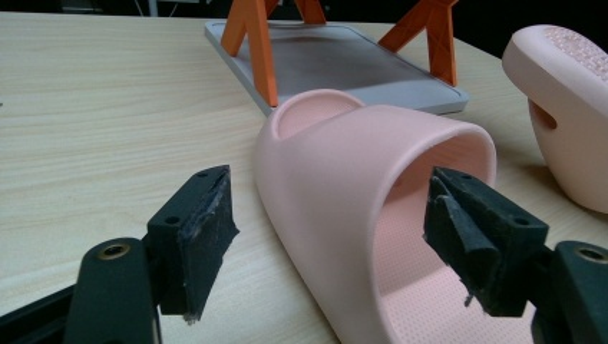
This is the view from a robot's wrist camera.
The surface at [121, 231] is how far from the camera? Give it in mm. About 165 mm
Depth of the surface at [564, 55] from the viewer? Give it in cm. About 20.8 cm
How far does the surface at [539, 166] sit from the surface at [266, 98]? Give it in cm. About 26.3 cm
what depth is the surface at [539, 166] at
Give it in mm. About 291 mm
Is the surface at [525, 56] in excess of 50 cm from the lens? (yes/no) No
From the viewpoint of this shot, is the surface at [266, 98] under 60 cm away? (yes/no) Yes
